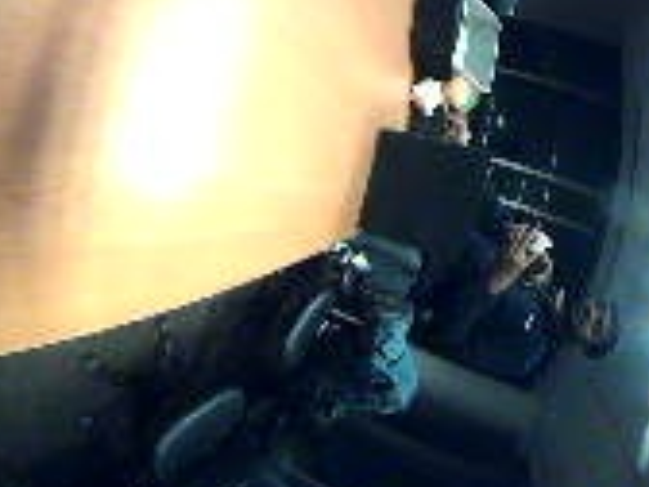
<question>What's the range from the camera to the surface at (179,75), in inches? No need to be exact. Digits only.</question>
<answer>7</answer>
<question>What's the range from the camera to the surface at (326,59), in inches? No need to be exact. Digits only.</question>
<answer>15</answer>
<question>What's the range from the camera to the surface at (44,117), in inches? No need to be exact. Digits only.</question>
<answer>4</answer>
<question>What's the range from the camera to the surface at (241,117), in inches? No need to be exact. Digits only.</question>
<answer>11</answer>
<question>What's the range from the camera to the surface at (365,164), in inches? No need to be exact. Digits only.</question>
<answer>28</answer>
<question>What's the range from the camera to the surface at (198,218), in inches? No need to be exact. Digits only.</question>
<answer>11</answer>
